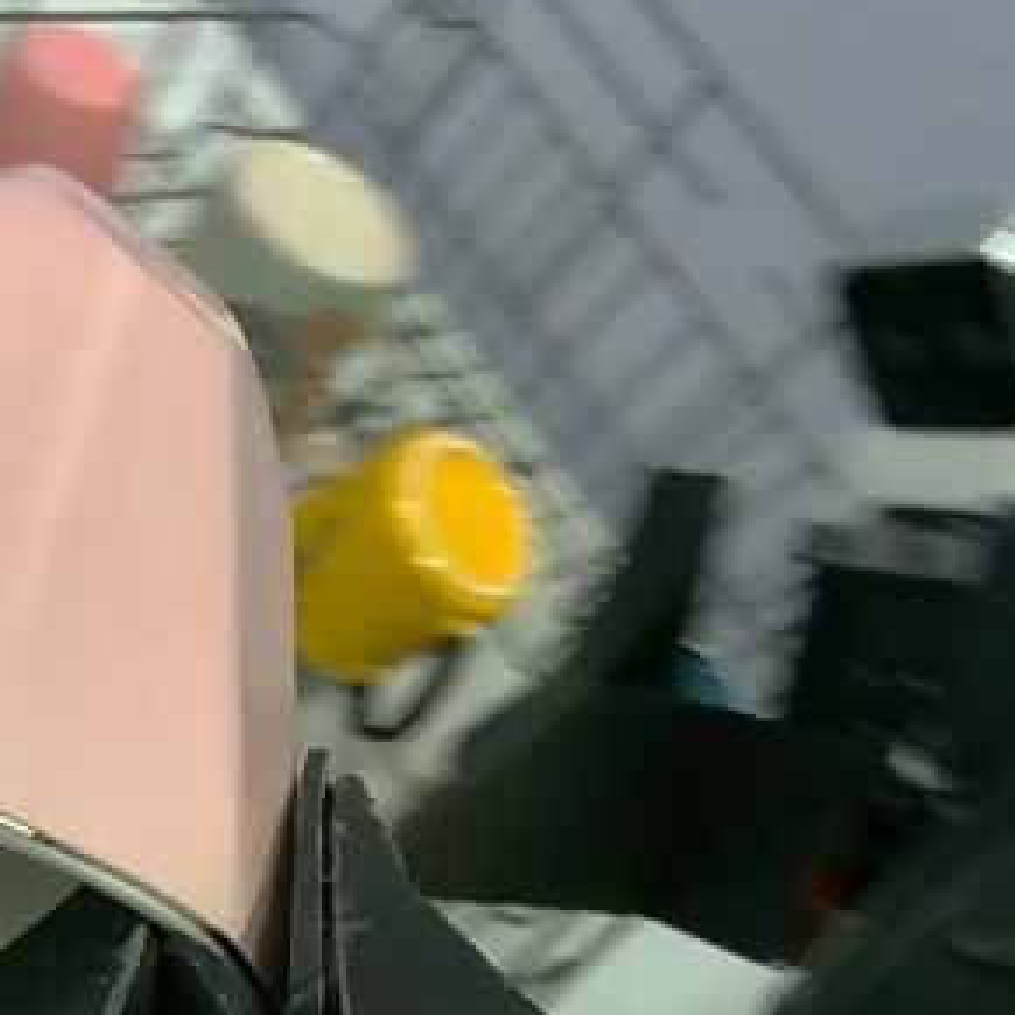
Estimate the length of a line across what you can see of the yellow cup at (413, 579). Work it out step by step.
Actual size ~ 8.7 cm
Opposite edges: (320, 486), (471, 637)
Apparent size = sqrt((471 - 320)**2 + (637 - 486)**2) = 214 px
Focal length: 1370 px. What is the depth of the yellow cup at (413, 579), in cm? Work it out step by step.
Distance = focal length * actual size / apparent size = 1370 * 8.7 / 214 = 55.7 cm
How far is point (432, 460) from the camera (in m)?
0.545
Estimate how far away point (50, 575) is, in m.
0.114
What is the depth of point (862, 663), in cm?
28.9
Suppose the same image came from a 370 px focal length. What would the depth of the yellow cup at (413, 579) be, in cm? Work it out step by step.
Distance = focal length * actual size / apparent size = 370 * 8.7 / 214 = 15.0 cm
